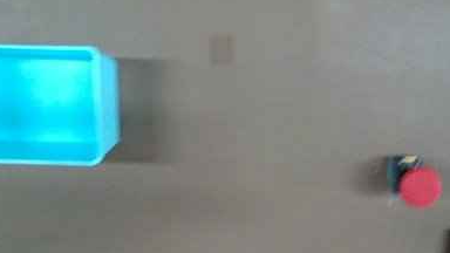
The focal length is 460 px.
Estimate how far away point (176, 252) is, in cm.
50.9
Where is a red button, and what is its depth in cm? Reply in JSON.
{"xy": [421, 184], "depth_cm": 42.2}
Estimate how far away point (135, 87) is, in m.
0.477
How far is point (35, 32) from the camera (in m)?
0.466
